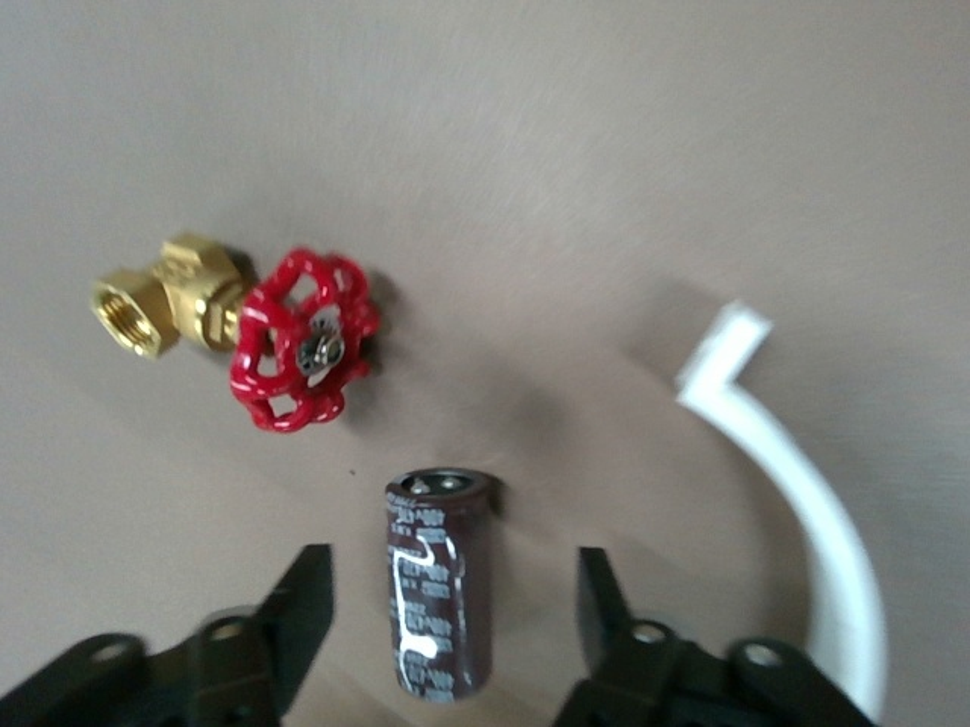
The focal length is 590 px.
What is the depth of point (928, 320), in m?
0.15
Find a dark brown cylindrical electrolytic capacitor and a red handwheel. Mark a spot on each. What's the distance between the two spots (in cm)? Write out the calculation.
Dark brown cylindrical electrolytic capacitor: pixel (438, 588), depth ≈ 16.2 cm
Red handwheel: pixel (300, 341), depth ≈ 14.7 cm
Difference in the image plane ≈ 7.5 cm
Depth difference = 16.2 - 14.7 = 1.5 cm
Total distance = sqrt(difference in the image plane^2 + depth difference^2) = sqrt(7.5^2 + 1.5^2) = 7.6 cm
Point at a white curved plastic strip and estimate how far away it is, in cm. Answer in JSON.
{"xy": [819, 523], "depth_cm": 14.0}
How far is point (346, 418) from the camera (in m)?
0.19
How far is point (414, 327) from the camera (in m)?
0.18
